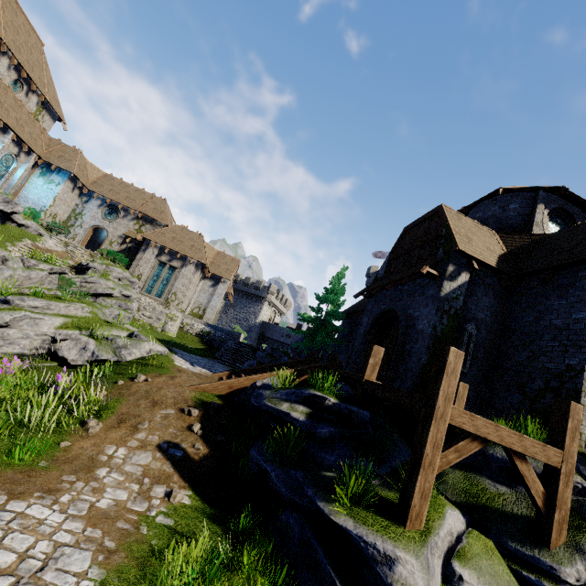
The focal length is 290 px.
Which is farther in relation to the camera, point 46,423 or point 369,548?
point 46,423

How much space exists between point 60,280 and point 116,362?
490 inches

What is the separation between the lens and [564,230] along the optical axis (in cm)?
1237

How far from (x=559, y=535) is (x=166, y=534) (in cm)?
733

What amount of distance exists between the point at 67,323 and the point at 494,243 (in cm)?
1849

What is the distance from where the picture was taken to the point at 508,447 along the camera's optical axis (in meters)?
5.61

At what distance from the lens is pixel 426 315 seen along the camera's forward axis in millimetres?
11320

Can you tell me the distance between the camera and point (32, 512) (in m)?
4.63

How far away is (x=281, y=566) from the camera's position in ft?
17.0

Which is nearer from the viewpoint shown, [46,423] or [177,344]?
[46,423]

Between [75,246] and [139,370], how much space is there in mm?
22792

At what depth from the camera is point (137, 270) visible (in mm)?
28500

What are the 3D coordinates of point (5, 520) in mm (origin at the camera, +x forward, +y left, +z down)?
(4297, 4223, 3337)

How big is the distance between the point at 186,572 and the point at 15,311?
10657 mm

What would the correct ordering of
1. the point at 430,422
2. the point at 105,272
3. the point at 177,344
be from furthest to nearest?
1. the point at 105,272
2. the point at 177,344
3. the point at 430,422

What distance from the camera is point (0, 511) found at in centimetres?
442

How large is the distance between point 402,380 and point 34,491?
34.3 ft

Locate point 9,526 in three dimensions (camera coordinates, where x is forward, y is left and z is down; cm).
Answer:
(423, 409, 337)

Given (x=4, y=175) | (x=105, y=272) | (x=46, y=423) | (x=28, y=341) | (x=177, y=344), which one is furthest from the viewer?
(x=4, y=175)

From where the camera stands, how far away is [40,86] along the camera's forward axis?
28438 millimetres

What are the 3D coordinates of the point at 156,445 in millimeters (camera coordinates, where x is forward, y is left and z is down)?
(7340, 3429, 3819)

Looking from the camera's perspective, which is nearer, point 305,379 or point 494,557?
point 494,557

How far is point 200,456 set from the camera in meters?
7.45
